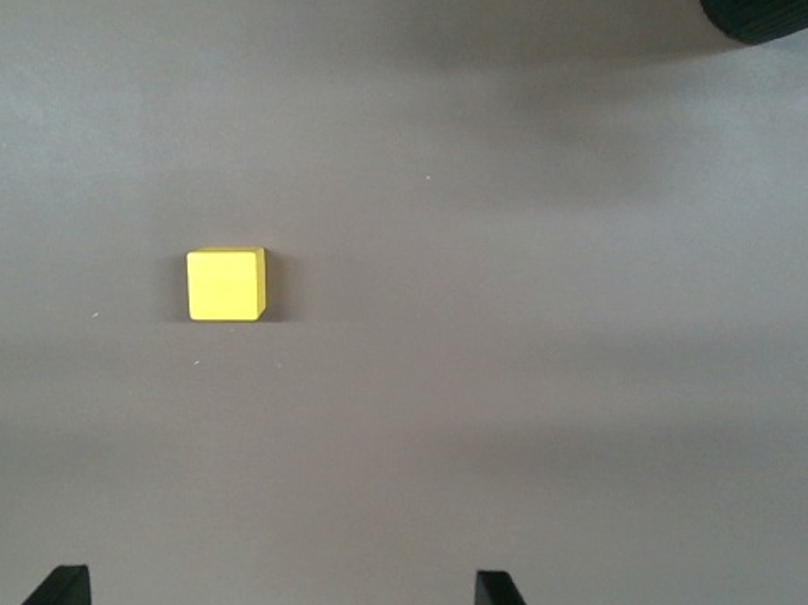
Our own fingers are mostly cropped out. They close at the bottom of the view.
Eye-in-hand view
Operator: How much left-right adjustment before the fingers are lined up with the block seen at (225,286)?
A) left 0.06 m
B) right 0.06 m
Robot: A
Operator: Is moving up or moving down in the wrist cam view what aims the gripper at the block seen at (225,286)?
A) down
B) up
Robot: B
Operator: Determine if the end effector, advanced 0.6 m along its pointing direction, would still be short of the block seen at (225,286).
A) Yes
B) No
Robot: B
